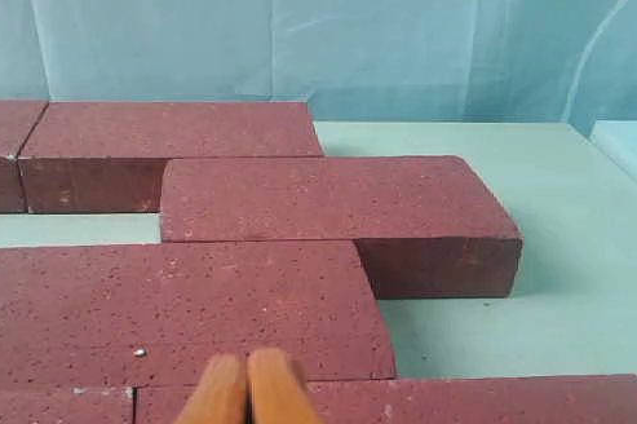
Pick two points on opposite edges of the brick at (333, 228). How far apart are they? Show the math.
Physical span: about 22.8 cm
Edge pixels: (162, 231), (514, 225)
Apparent span = sqrt((514 - 162)^2 + (231 - 225)^2) = 352 px
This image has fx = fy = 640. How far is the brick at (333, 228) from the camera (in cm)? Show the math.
Distance = focal length * physical span / apparent span = 640 * 22.8 / 352 = 41.5 cm
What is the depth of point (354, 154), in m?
0.616
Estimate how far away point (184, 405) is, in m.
0.281
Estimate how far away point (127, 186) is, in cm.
49.9
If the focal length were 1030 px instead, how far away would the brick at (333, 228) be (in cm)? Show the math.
Distance = focal length * physical span / apparent span = 1030 * 22.8 / 352 = 66.7 cm
